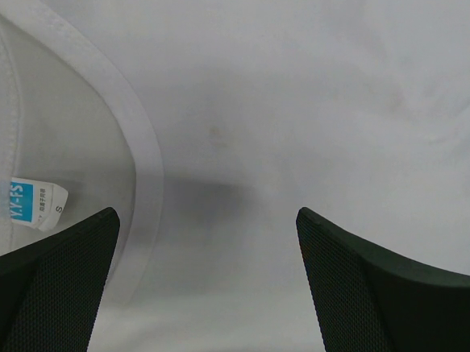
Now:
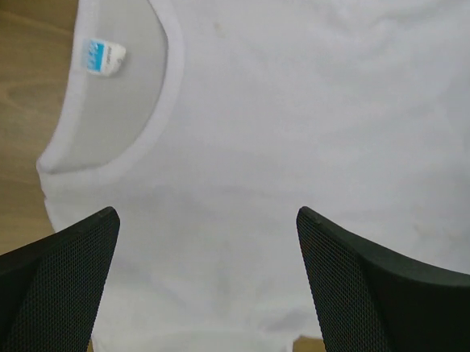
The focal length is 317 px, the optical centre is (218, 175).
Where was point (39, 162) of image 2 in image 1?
out of view
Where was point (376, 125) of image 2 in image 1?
[440, 227]
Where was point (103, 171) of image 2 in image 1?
hidden
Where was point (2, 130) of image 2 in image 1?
out of view
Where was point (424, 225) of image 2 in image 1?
out of view
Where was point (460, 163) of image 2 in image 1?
out of view
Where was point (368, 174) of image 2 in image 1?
hidden
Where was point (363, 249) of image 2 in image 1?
on the gripper
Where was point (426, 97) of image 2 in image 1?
out of view
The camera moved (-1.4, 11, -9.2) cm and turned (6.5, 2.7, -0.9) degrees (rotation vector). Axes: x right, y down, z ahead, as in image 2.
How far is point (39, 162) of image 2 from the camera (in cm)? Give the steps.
In image 1: out of view, so can't triangulate
Depth by eye ≈ 23.6 cm
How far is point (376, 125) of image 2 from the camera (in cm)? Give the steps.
In image 1: (440, 227)
Lens distortion: small
With the camera's turn undone = (440, 227) rotated by (-6.5, -2.7, 0.9) degrees = (423, 266)
Parallax in y = 266 - 125 = 141 px
Pixels from centre = 266 - 175 = 91 px
Depth = (focal length * move down - pixels from centre * move ahead) / parallax = (317 * 11 - 91 * (-9.2)) / 141 = (3487 - (-837.2)) / 141 = 4324.2 / 141 = 30.7 cm
